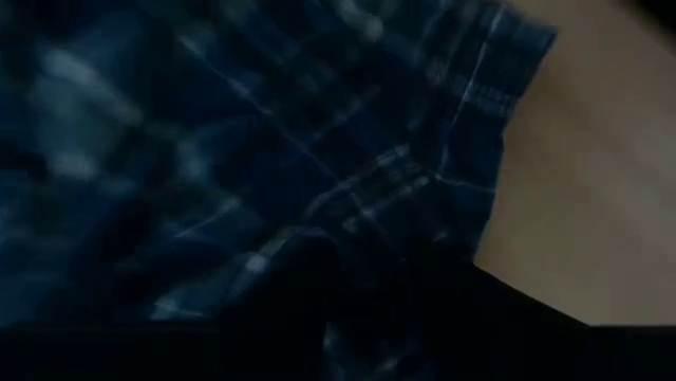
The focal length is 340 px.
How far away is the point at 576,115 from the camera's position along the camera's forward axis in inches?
4.38

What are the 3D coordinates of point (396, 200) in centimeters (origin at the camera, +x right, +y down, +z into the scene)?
(1.9, 0.3, 11.3)

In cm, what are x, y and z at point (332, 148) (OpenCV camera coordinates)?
(-0.3, -1.5, 11.7)

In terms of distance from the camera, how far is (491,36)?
11.0cm

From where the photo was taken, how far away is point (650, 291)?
0.110 m

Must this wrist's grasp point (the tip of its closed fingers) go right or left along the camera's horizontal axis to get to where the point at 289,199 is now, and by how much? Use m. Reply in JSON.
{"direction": "left", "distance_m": 0.028}

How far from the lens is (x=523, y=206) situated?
0.115 m

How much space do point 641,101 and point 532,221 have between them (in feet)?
0.165

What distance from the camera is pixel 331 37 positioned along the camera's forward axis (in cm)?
11.9

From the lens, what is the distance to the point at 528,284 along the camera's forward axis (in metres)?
0.116

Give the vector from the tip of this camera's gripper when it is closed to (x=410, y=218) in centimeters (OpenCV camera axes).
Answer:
(1.3, -1.0, 0.3)

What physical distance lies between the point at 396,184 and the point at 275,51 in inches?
2.46

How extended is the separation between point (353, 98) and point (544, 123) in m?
0.064

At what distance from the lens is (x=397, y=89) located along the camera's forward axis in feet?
0.386

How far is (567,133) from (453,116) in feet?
0.124

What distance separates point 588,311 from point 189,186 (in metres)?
0.142

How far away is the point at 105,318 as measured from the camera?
12.0 centimetres

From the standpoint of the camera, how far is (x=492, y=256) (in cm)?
11.7

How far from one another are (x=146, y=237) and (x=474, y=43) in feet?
0.423

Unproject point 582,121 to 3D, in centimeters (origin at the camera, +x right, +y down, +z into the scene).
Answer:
(8.0, -2.3, 11.1)

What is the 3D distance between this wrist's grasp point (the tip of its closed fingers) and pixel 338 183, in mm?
25
